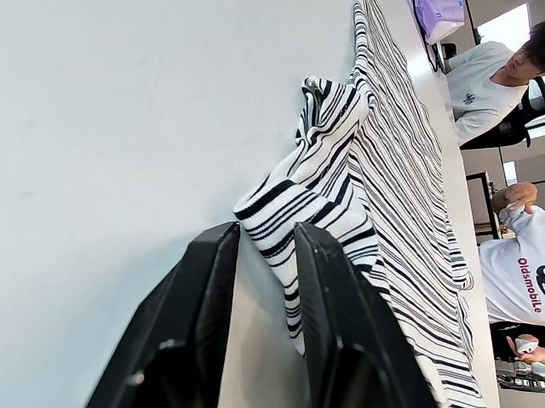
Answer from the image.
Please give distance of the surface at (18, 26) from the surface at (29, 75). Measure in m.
About 0.015 meters

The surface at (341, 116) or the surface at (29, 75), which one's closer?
The surface at (29, 75)

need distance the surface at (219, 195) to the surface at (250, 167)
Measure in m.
About 0.020 meters

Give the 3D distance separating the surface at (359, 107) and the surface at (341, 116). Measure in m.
About 0.023 meters

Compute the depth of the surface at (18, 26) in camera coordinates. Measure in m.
About 0.069 meters

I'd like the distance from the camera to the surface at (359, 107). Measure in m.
About 0.173 meters

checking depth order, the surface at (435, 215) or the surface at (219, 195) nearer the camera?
The surface at (219, 195)

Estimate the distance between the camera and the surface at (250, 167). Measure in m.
About 0.115 meters

